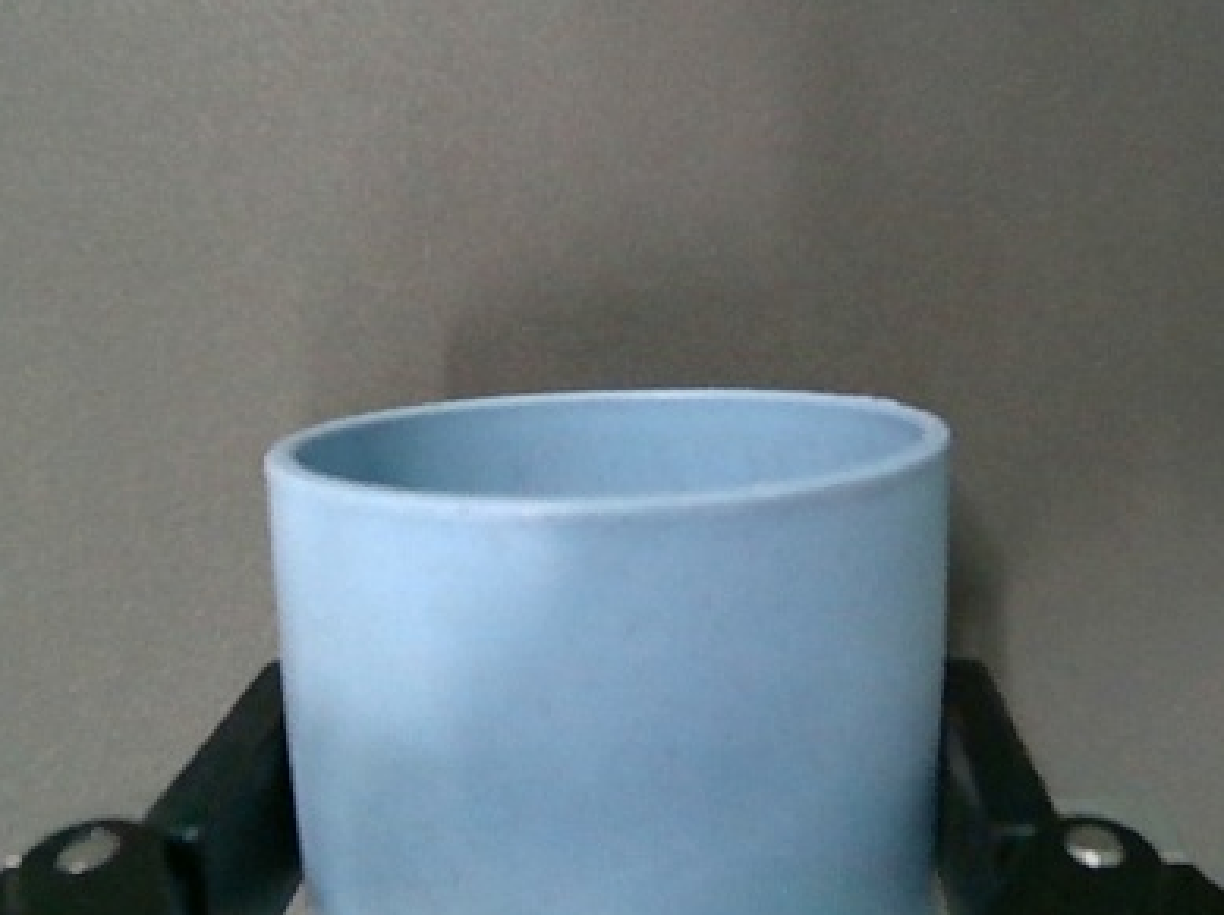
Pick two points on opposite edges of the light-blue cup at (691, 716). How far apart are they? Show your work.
Real span ≈ 6.8 cm
Edges: (287, 716), (936, 716)
Span in pixels = 936 - 287 = 649 px
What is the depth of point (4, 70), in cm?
18.4
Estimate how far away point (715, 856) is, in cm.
11.2
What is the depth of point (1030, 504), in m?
0.182
